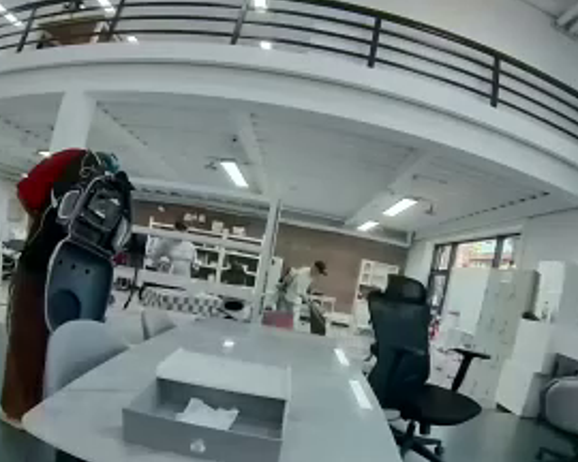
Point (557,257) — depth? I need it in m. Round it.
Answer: 3.2 m
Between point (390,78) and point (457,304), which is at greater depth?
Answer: point (457,304)
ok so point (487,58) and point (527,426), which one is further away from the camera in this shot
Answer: point (487,58)
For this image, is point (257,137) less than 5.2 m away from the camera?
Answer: yes
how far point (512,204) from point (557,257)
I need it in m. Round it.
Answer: 1.1 m
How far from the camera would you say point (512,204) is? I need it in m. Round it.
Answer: 4.1 m
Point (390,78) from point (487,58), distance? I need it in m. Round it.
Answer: 1.2 m
